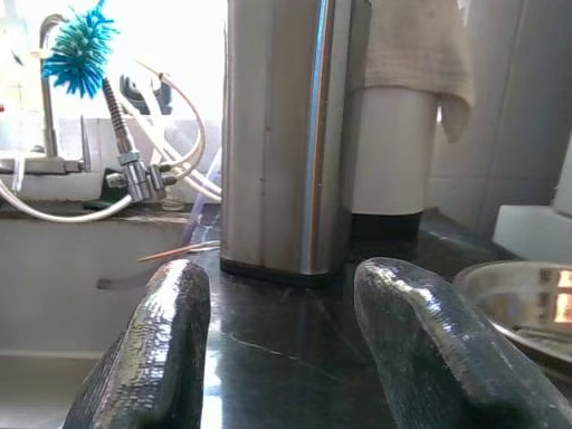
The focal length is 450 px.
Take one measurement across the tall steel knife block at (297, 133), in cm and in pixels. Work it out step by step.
True size ≈ 10.3 cm
Edges: (224, 130), (342, 135)
Size in the image = √((342 − 224)² + (135 − 130)²) = 118 px
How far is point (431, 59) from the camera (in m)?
0.468
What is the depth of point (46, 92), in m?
0.597
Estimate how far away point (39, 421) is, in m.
0.557
